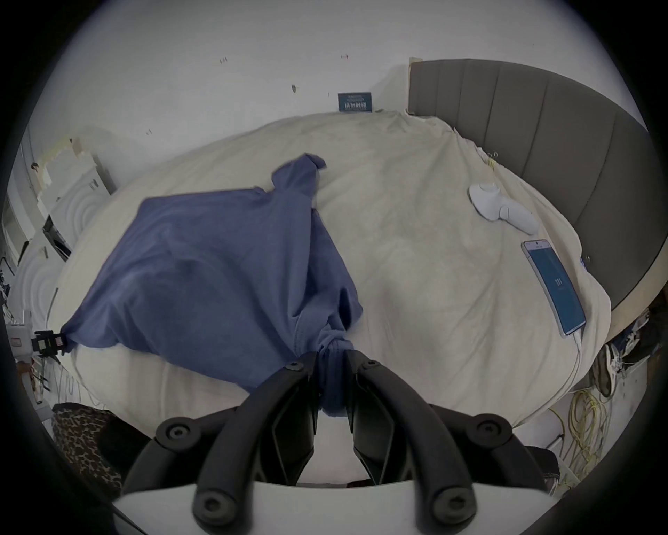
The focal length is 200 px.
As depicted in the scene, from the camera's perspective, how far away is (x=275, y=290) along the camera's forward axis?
0.17 metres

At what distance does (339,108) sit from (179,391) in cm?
123.2

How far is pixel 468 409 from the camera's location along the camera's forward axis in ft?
0.38

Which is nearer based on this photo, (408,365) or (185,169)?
(408,365)

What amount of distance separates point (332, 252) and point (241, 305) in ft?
0.36

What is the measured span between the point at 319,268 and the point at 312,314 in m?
0.06

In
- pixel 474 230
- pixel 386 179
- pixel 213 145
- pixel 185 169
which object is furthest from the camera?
pixel 213 145

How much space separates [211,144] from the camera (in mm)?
762

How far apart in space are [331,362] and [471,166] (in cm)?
44.2

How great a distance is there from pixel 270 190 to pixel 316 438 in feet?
1.15

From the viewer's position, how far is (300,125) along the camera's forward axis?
63.2 cm

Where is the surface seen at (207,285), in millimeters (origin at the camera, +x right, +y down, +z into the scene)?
(-153, 21, 206)

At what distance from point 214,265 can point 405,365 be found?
0.780 feet

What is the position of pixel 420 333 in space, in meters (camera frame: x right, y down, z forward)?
(0.077, 0.059, 0.161)

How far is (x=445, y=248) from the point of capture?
21.3 centimetres

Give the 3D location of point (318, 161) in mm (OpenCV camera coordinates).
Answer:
(-28, -182, 305)

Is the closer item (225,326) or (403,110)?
(225,326)

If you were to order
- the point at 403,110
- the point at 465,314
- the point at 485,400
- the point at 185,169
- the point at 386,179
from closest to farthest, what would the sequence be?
the point at 485,400 < the point at 465,314 < the point at 386,179 < the point at 185,169 < the point at 403,110

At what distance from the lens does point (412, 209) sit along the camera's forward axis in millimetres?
256

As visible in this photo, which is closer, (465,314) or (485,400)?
(485,400)

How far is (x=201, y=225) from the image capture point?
28.2cm

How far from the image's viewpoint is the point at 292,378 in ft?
0.25

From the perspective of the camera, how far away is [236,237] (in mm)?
251
